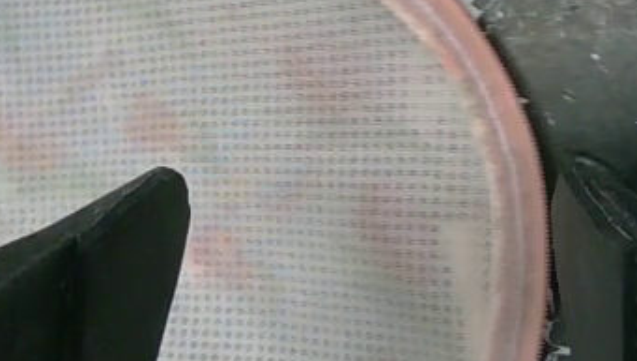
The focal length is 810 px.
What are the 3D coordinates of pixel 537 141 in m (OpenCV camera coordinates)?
(0.055, -0.010, 0.198)

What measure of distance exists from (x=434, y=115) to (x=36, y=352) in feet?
0.442

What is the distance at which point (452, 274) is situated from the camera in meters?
0.206

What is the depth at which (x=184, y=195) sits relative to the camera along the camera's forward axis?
16.2 centimetres

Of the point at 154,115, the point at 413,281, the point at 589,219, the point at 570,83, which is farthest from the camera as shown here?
the point at 154,115

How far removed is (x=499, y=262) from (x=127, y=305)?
10.1 cm

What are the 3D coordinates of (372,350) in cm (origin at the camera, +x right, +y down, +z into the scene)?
(1.5, 4.5, 22.4)

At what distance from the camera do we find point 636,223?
11.0 centimetres

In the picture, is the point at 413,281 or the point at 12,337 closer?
the point at 12,337

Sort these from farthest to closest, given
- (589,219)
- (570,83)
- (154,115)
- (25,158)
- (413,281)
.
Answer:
1. (25,158)
2. (154,115)
3. (413,281)
4. (570,83)
5. (589,219)

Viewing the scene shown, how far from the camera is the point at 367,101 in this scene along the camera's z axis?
0.216m

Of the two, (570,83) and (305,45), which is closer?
(570,83)

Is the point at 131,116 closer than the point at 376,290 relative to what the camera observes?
No

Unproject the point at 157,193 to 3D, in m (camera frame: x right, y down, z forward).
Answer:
(-0.026, 0.002, 0.137)

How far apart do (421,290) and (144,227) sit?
0.334 feet

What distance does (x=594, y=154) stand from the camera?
0.193 meters

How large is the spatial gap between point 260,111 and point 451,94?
0.188ft

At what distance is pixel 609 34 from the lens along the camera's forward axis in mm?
187

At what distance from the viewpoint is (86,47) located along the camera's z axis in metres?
0.254

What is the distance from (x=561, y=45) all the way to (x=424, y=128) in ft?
0.134

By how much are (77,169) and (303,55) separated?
0.085 meters

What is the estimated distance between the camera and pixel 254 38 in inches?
9.01

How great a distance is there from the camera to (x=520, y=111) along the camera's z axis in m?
0.192
